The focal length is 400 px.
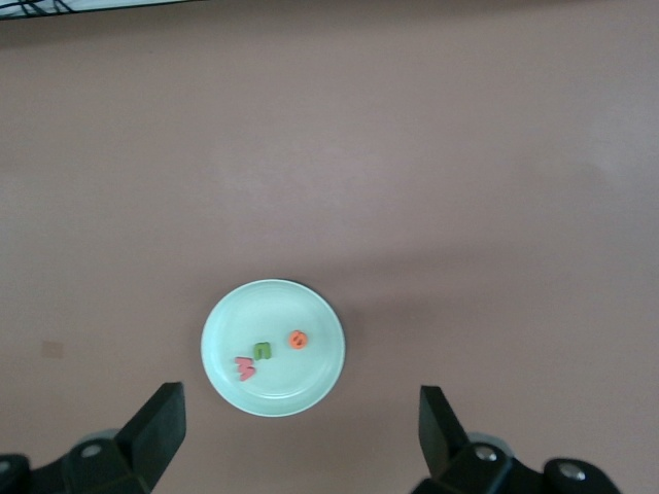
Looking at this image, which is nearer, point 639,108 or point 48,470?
point 48,470

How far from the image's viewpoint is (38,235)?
1.842ft

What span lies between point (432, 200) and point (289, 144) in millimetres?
217

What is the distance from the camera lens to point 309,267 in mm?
572

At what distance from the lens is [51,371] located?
578 mm

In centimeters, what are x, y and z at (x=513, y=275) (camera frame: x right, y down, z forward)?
(26.4, 3.9, 57.8)

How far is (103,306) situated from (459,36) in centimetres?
63.4

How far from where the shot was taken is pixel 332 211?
567 mm

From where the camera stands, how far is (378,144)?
1.837 ft

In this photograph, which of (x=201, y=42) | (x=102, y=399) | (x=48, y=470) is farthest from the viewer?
(x=102, y=399)

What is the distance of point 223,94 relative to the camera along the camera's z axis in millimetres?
551

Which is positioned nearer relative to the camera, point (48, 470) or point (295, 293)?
point (48, 470)

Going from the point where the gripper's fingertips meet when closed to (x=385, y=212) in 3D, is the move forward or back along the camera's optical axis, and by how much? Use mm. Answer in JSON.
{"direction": "forward", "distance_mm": 404}

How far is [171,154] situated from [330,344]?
1.145 ft

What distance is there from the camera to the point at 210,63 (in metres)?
0.547

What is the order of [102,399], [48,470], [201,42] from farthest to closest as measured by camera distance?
1. [102,399]
2. [201,42]
3. [48,470]

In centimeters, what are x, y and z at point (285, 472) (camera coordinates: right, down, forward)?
(-7.0, 33.8, 59.5)

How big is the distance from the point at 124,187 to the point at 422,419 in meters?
0.548

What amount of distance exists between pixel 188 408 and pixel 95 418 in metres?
0.140

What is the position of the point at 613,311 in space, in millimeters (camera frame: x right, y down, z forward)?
(416, 93, 585)

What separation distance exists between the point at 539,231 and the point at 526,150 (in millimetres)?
117

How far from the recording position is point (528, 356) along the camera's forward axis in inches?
23.13

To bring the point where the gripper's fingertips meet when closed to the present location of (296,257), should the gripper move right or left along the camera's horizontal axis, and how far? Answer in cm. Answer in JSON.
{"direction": "left", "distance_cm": 4.1}

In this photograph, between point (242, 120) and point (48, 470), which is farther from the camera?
point (242, 120)

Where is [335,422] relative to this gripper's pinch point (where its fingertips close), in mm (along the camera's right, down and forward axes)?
(15, 199, 427)

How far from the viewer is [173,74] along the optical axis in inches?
21.55

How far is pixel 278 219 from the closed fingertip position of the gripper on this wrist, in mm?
420
